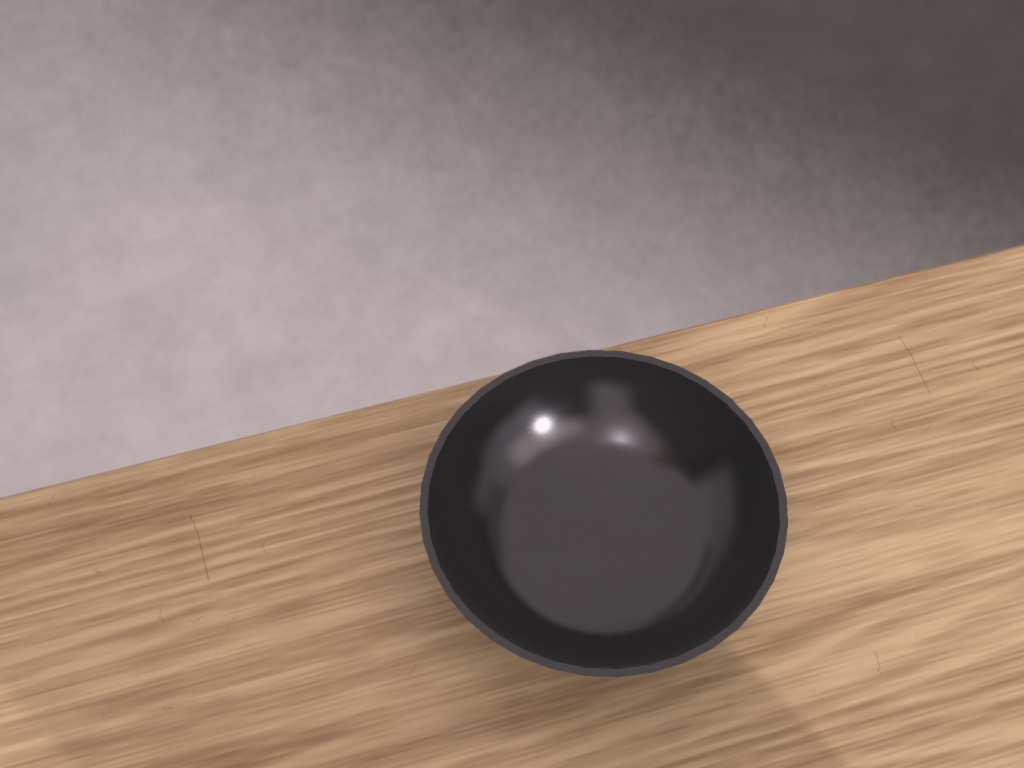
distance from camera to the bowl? 27.2 in.
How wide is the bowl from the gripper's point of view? 5.3 in.
